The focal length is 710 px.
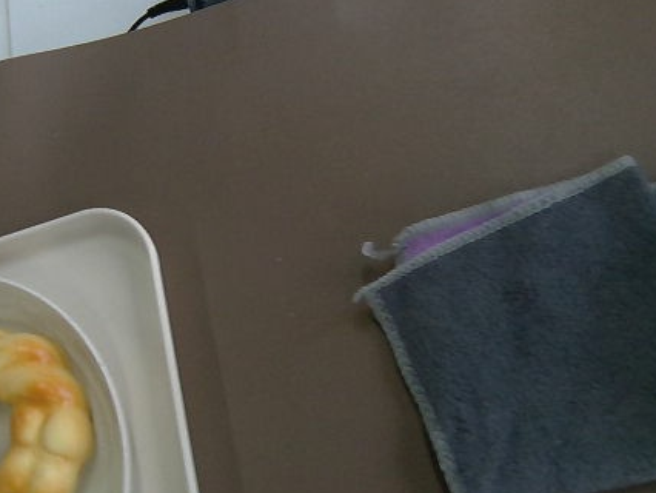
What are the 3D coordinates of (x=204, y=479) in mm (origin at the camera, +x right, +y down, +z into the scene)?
(-56, 105, 318)

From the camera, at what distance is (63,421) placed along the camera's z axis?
0.316 metres

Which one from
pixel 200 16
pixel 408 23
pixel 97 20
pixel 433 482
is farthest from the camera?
pixel 97 20

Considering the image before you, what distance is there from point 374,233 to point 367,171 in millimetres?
31

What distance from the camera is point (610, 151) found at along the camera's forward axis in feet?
1.052

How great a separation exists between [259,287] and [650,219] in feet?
0.561

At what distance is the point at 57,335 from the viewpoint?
350mm

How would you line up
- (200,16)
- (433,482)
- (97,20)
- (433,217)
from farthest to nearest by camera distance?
1. (97,20)
2. (200,16)
3. (433,217)
4. (433,482)

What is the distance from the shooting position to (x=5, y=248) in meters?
0.364

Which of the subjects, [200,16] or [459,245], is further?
[200,16]

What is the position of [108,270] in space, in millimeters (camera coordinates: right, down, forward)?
(-110, 12, 352)

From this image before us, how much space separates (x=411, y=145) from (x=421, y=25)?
2.47 inches

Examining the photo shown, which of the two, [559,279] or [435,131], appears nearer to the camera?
[559,279]

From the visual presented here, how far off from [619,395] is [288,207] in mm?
164

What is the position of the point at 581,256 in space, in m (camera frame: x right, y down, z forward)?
(0.105, 0.004, 0.302)

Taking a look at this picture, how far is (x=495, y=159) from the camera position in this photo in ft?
1.081

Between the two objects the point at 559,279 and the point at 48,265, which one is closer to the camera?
the point at 559,279

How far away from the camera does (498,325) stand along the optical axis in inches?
11.93

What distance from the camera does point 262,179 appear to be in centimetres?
34.9

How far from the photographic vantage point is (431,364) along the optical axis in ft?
1.007

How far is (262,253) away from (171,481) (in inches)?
4.43

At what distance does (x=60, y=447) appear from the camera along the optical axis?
1.024 feet

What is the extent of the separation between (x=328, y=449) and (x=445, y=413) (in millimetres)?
53
